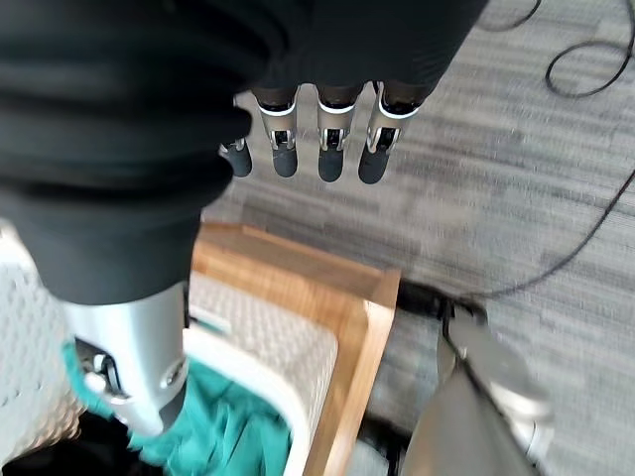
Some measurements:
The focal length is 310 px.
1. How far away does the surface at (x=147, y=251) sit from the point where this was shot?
Its depth is about 6.3 centimeters.
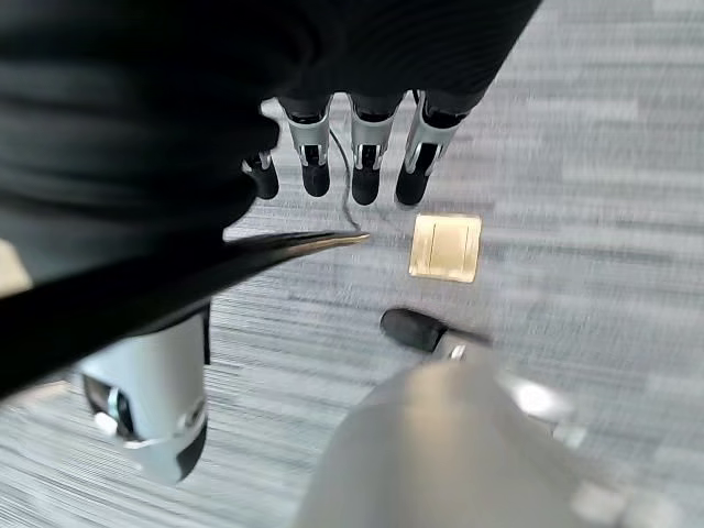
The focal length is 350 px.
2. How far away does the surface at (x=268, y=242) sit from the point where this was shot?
Its depth is about 9.6 centimeters.
